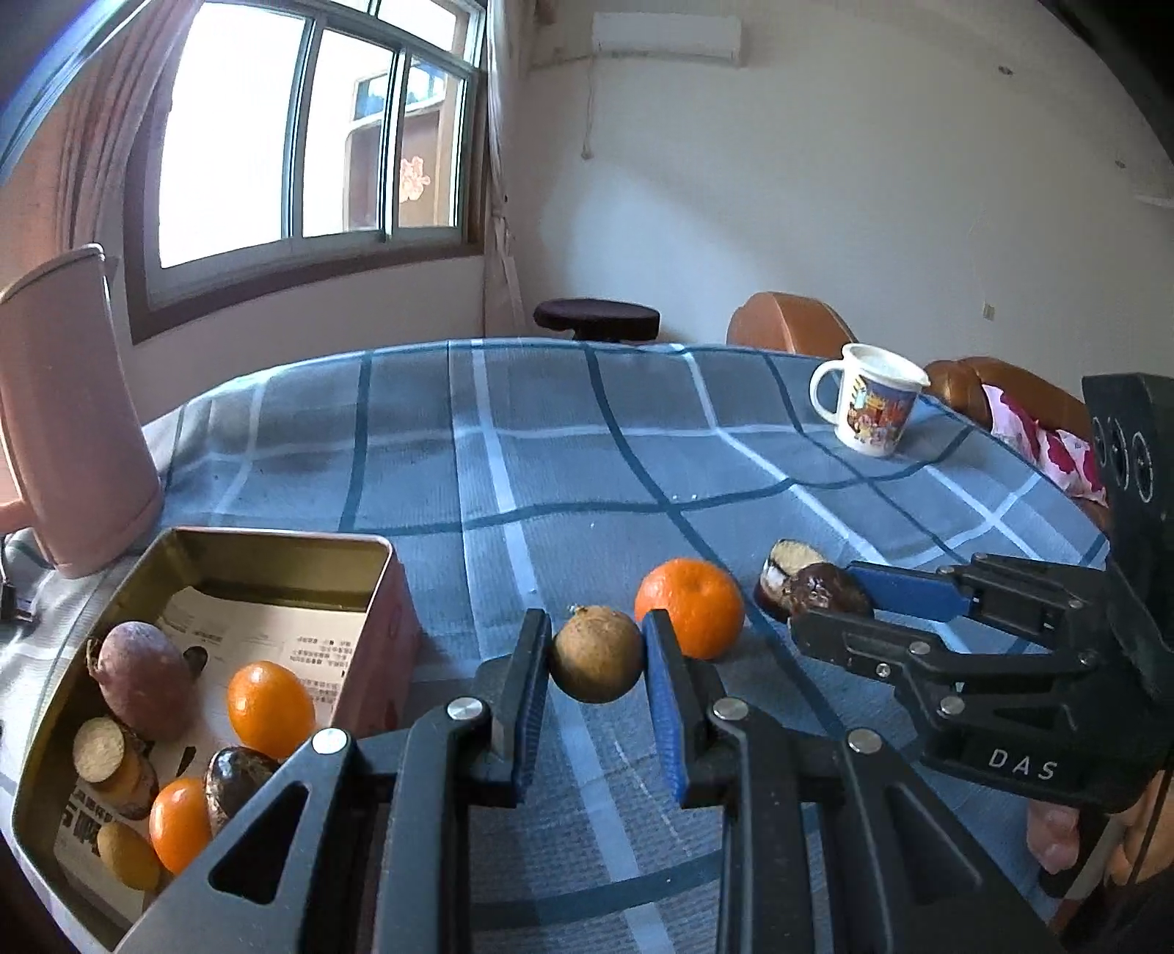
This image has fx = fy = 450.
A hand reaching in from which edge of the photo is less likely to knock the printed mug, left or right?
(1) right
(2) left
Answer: 2
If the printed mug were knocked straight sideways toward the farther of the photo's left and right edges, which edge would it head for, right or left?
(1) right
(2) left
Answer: 2
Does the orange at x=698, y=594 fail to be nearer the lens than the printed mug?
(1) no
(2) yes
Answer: 1
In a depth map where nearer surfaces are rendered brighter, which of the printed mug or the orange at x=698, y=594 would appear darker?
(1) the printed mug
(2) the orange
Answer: 1
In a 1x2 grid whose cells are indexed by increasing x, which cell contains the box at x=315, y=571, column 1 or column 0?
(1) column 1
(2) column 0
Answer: 2
